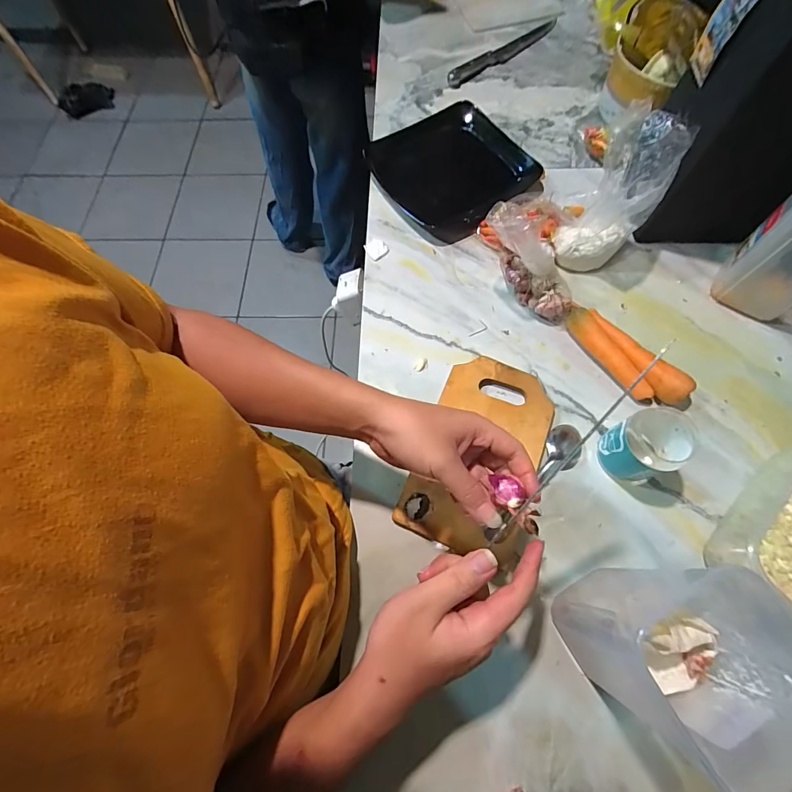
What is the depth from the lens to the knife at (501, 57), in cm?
75.2
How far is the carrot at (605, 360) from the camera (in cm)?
50.3
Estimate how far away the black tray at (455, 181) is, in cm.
62.8
